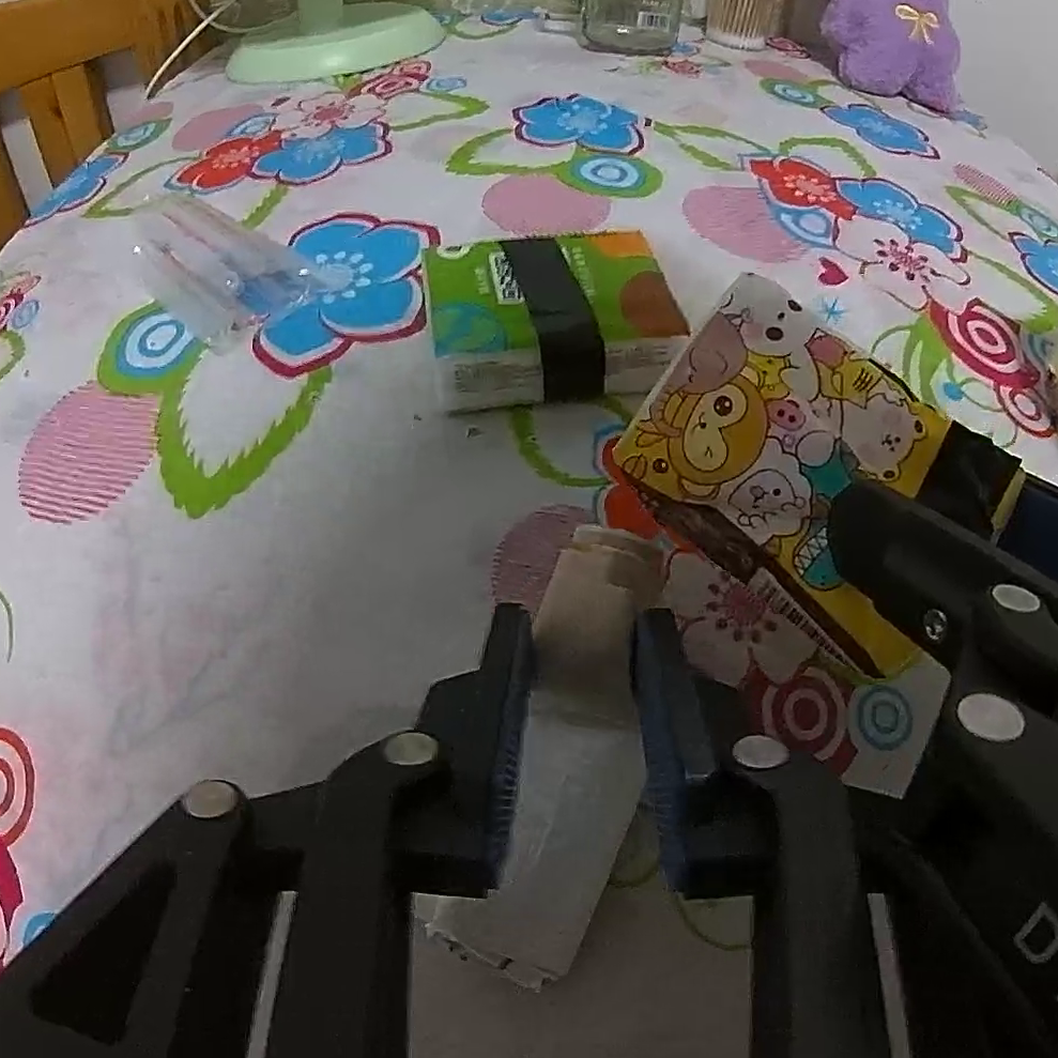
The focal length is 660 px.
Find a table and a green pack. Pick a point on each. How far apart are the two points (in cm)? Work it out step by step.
Table: pixel (141, 564), depth ≈ 14.4 cm
Green pack: pixel (558, 318), depth ≈ 17.6 cm
Difference across the image ≈ 12.7 cm
Depth difference = 17.6 - 14.4 = 3.2 cm
Total distance = sqrt(difference across the image^2 + depth difference^2) = sqrt(12.7^2 + 3.2^2) = 13.1 cm
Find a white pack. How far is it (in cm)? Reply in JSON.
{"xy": [558, 788], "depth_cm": 11.1}
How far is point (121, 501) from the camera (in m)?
0.155
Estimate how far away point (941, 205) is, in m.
0.306
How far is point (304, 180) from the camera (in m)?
0.270
